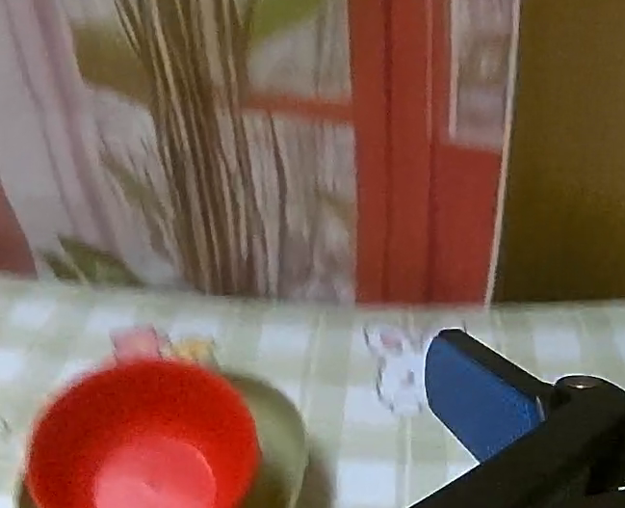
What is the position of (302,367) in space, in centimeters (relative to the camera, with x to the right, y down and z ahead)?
(-0.6, 7.8, 49.2)

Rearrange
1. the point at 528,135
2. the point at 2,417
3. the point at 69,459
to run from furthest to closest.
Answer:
the point at 528,135
the point at 2,417
the point at 69,459

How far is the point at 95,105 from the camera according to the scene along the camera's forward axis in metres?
0.488

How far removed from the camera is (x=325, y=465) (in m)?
0.425

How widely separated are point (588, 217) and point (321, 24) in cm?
25.6

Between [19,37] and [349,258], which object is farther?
[349,258]

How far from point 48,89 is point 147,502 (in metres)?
0.295

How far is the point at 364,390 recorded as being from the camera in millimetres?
474

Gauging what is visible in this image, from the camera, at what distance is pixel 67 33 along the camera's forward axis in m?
0.450

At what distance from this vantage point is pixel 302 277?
1.898 ft

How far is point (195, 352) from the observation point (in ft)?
1.654

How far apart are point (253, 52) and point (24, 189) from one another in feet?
0.762

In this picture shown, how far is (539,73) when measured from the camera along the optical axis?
46.4 centimetres

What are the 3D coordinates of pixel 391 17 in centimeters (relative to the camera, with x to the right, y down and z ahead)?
(5.2, -14.6, 43.4)

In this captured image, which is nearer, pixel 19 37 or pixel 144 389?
pixel 144 389

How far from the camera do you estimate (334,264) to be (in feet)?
1.847

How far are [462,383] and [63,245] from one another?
0.524 metres

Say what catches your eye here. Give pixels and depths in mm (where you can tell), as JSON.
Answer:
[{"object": "green checked tablecloth", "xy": [611, 362]}, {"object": "pale green bowl", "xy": [281, 444], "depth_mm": 403}, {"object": "red bowl", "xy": [144, 446], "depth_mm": 389}]
